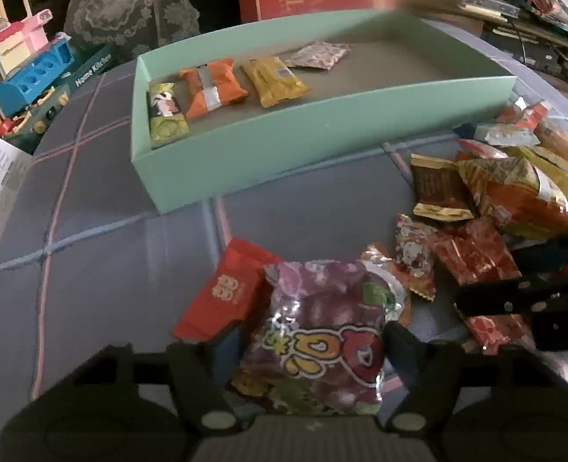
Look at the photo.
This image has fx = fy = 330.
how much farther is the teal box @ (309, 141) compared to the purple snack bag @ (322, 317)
~103 mm
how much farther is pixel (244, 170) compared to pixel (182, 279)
~35 mm
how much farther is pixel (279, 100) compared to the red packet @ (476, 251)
~131 mm
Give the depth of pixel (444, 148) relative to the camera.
~270 mm
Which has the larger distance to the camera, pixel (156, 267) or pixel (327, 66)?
pixel (327, 66)
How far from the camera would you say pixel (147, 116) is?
~313 mm
